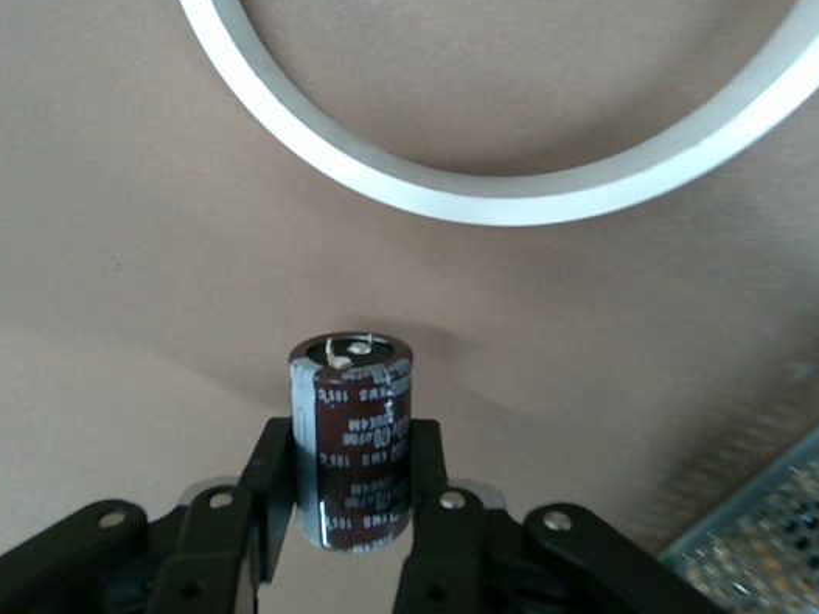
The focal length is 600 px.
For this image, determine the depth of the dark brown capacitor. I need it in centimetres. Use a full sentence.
Along the camera's viewing axis, the dark brown capacitor is 14.0 centimetres out.
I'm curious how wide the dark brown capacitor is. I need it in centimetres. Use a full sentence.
The dark brown capacitor measures 2.8 centimetres across.
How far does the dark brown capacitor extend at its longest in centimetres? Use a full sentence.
The true length of the dark brown capacitor, not its pixel size, is 5.3 centimetres.
